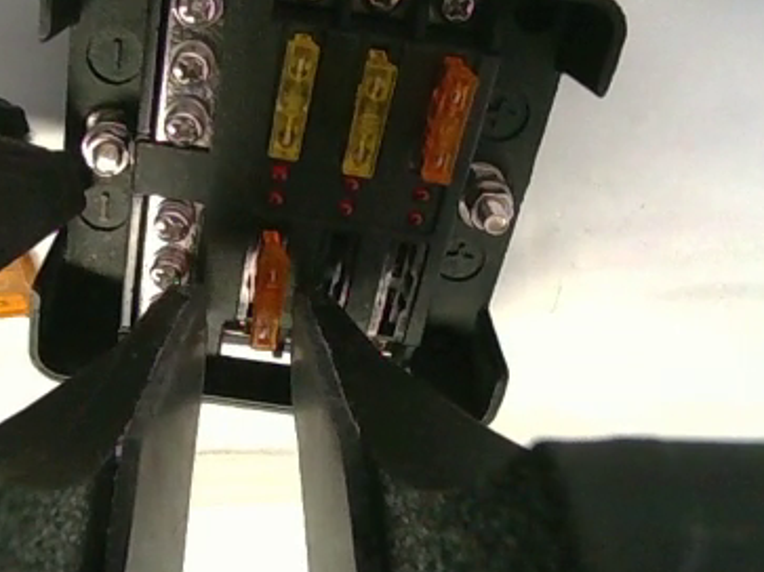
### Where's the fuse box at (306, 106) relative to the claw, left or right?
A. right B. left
A

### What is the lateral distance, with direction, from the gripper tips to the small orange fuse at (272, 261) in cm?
Right: 0.7 centimetres

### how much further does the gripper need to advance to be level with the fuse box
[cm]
1.4 centimetres

